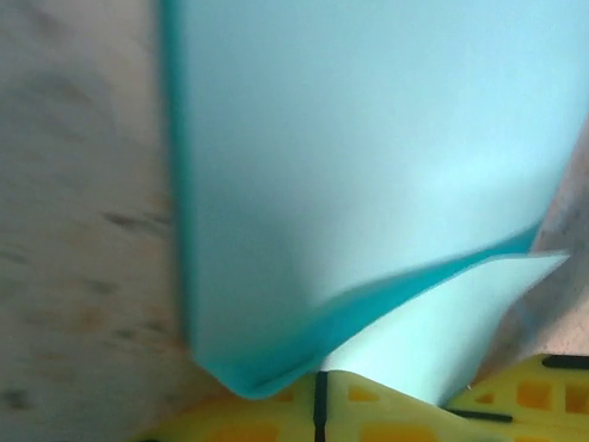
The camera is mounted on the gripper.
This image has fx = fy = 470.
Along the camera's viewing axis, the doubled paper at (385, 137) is 7.4 cm out.
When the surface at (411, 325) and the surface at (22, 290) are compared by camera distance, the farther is the surface at (411, 325).
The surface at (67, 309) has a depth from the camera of 5.6 cm.
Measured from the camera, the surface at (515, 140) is 9.7 cm away.
